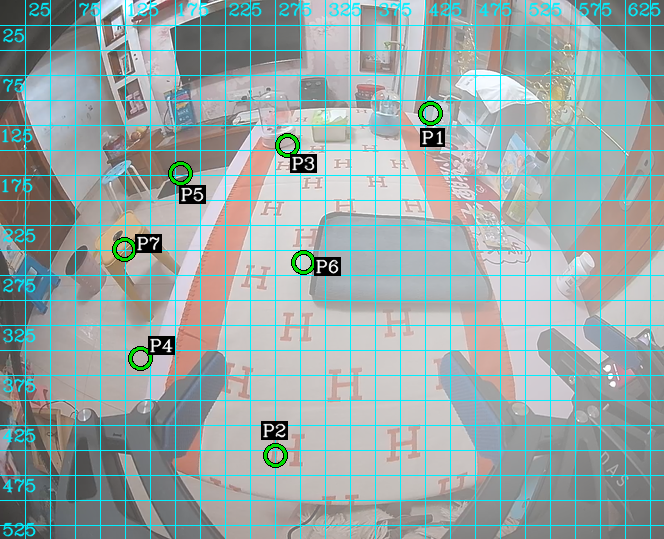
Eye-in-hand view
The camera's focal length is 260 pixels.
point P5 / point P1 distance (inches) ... 86
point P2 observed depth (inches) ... 10
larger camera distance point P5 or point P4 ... point P5
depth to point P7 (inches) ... 35
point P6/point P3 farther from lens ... point P3
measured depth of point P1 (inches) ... 28
